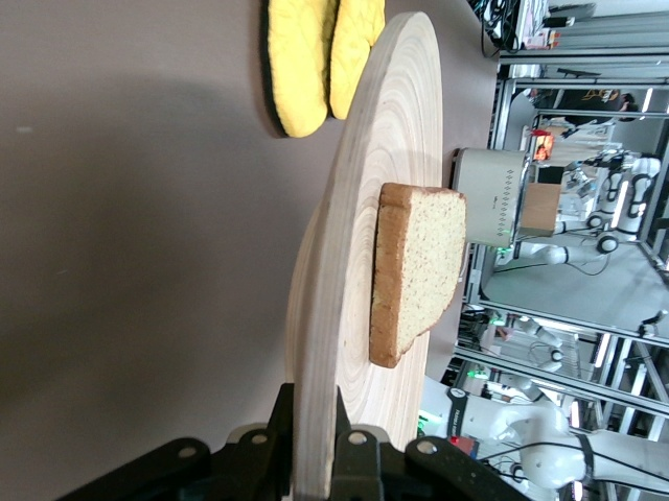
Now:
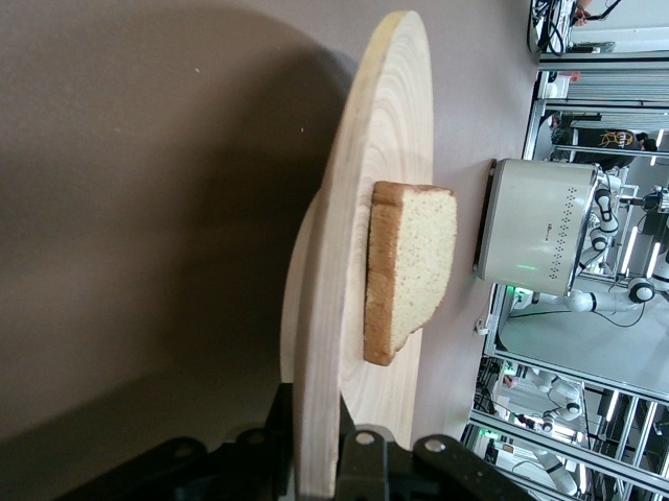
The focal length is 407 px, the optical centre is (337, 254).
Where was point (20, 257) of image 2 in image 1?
[270, 238]
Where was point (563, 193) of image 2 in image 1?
[504, 174]
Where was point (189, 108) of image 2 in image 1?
[302, 184]
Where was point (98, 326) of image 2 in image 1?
[282, 259]
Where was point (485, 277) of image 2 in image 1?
hidden
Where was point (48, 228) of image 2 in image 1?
[274, 229]
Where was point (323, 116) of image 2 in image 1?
hidden
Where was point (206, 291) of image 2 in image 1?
hidden
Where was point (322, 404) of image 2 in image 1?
moved
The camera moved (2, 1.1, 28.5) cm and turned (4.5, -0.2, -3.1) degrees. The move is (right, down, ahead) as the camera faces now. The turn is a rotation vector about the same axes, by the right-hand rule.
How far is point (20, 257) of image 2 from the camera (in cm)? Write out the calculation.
Same point in image 1: (270, 238)
Lens distortion: small
Corrected for the turn = (270, 238) rotated by (-4.5, 0.2, 3.1) degrees = (272, 266)
Disparity in x = 272 − 20 = 252 px
Pixels from centre = 272 − 337 = -65 px
Depth = (focal length × move right − pixels from centre × move ahead) ÷ disparity = (407 × 2 − (-65) × 28.5) ÷ 252 = (814 − (-1852.5)) ÷ 252 = 2666.5 ÷ 252 = 10.6 cm
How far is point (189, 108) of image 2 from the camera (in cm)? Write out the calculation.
Same point in image 1: (302, 184)
Lens distortion: small
Corrected for the turn = (302, 184) rotated by (-4.5, 0.2, 3.1) degrees = (307, 215)
Disparity in x = 307 − 189 = 118 px
Pixels from centre = 307 − 337 = -30 px
Depth = (focal length × move right − pixels from centre × move ahead) ÷ disparity = (407 × 2 − (-30) × 28.5) ÷ 118 = (814 − (-855)) ÷ 118 = 1669 ÷ 118 = 14.1 cm
